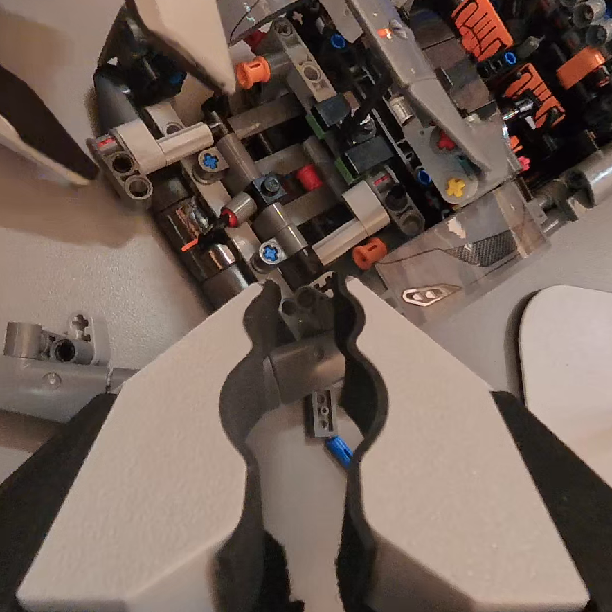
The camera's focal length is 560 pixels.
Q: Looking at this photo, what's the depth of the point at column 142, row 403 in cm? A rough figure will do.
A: 9 cm
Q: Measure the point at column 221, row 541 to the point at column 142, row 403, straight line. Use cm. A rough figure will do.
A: 3 cm
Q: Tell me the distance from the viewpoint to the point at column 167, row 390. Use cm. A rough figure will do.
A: 9 cm
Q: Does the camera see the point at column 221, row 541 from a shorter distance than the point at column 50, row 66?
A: Yes
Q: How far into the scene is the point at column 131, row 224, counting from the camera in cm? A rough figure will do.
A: 17 cm
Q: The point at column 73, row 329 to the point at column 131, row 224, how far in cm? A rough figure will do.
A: 4 cm
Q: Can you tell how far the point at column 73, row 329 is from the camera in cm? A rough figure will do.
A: 15 cm
